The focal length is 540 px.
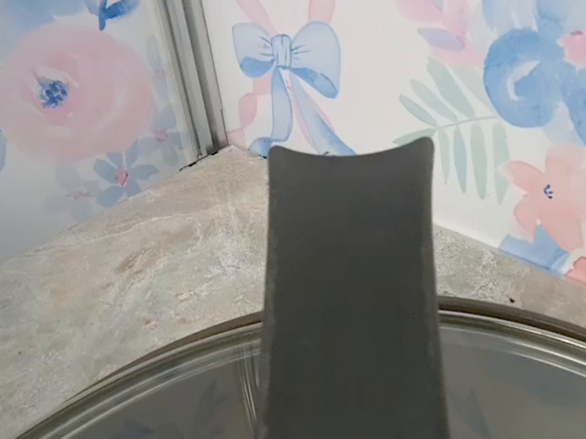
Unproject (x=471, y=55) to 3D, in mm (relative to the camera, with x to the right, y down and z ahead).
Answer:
(129, -109, 368)

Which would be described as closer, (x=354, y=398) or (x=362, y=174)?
(x=354, y=398)

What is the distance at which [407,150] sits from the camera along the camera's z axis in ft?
0.459

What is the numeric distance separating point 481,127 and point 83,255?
12.91 inches

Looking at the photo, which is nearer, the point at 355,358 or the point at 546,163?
the point at 355,358

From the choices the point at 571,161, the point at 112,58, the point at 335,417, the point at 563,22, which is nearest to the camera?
the point at 335,417

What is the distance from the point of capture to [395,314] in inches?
4.16

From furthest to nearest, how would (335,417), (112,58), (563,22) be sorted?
(112,58), (563,22), (335,417)

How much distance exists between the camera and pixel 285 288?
0.112 meters

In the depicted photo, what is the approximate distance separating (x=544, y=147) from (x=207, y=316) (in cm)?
25.8

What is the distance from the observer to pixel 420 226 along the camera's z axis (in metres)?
0.121

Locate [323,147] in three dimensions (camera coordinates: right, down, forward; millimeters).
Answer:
(32, -65, 519)

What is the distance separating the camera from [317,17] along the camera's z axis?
45.8 centimetres

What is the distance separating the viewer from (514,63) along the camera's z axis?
0.348 m

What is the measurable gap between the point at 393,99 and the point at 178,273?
213mm

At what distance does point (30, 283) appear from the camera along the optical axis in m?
0.435

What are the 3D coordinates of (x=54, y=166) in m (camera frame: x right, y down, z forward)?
(-0.222, -0.047, 0.550)

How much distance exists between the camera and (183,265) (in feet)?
1.411

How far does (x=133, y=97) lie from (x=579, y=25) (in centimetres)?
43.4

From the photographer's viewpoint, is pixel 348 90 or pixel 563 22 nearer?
pixel 563 22

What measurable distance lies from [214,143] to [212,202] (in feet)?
0.493

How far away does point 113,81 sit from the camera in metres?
0.564

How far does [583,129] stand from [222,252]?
0.278 meters
